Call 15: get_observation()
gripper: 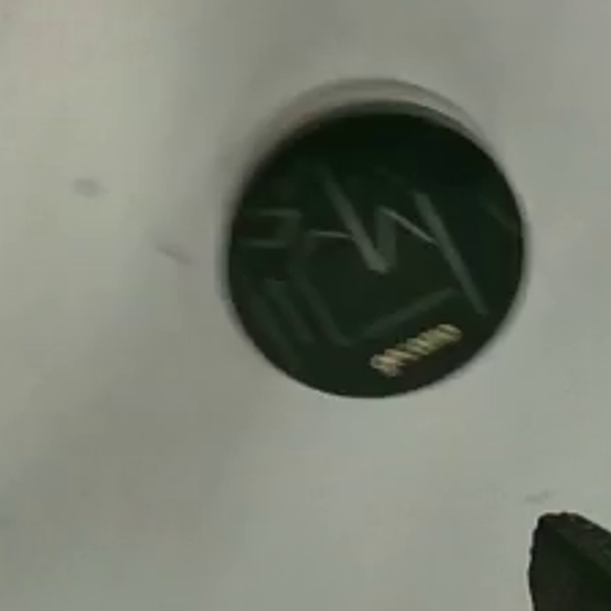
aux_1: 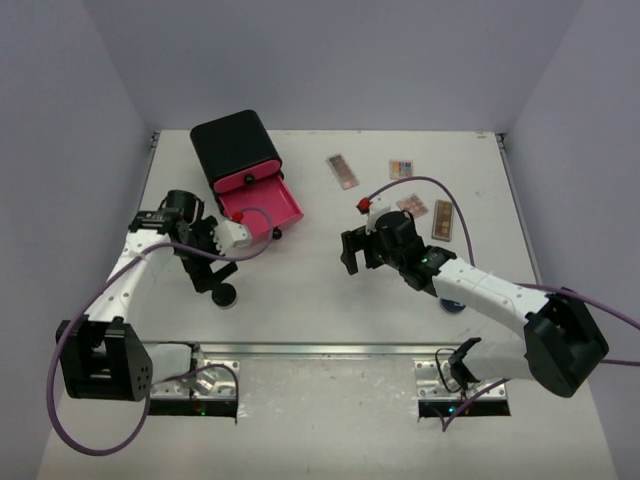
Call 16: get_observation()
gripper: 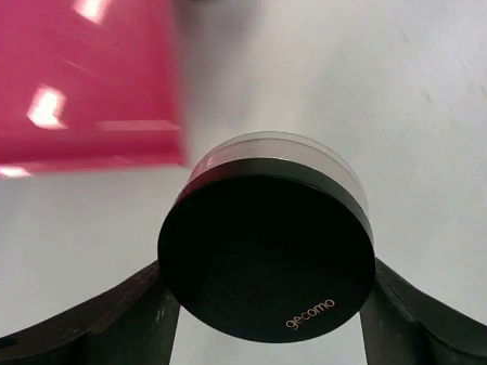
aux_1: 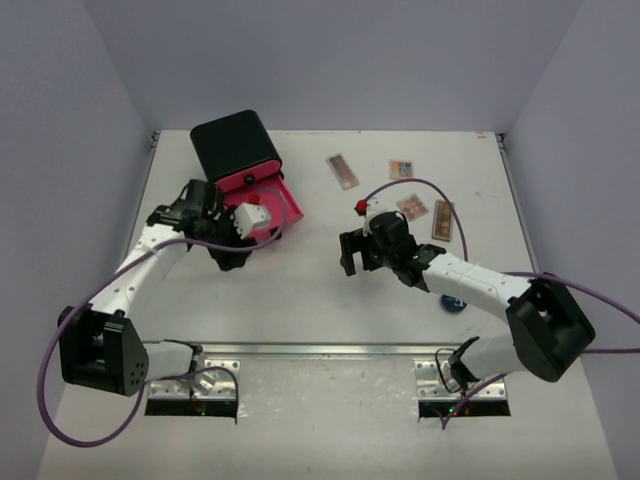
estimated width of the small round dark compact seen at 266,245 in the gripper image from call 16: 5.8 cm
